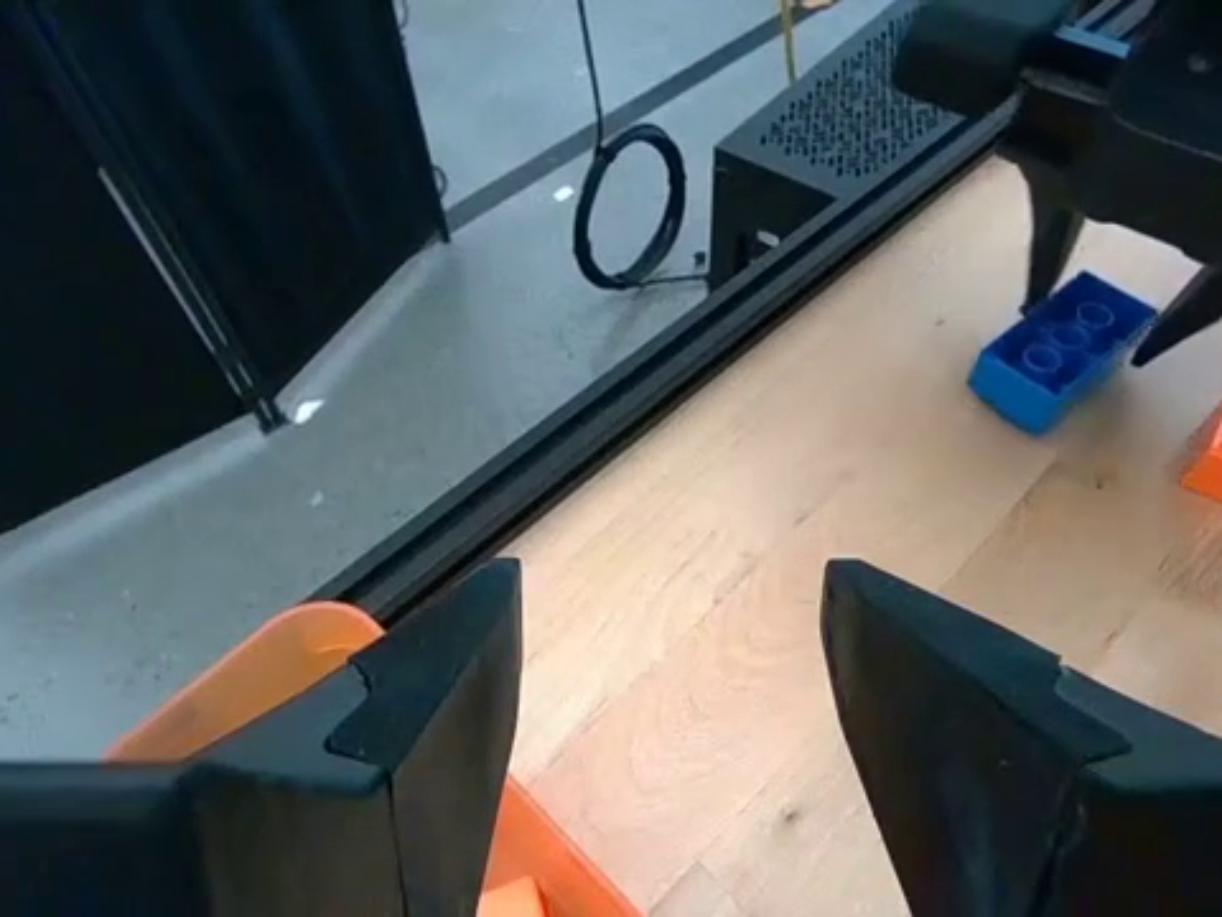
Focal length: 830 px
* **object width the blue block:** 3 cm
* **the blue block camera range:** 29 cm
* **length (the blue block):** 7 cm
